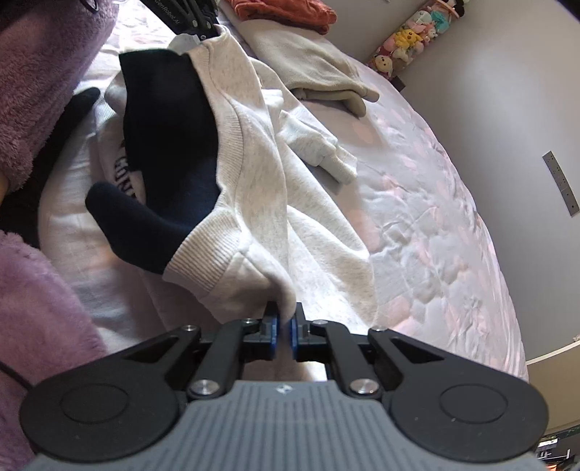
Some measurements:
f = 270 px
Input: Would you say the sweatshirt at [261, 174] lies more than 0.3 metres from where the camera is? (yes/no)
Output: no
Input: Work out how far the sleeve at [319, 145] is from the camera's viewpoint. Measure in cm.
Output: 37.2 centimetres
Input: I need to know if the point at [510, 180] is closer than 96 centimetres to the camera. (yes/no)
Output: no
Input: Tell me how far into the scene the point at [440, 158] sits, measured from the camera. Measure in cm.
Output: 92.3 centimetres
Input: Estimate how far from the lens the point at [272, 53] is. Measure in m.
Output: 0.462 metres
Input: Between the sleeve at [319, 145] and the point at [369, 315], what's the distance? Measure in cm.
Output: 24.3 centimetres
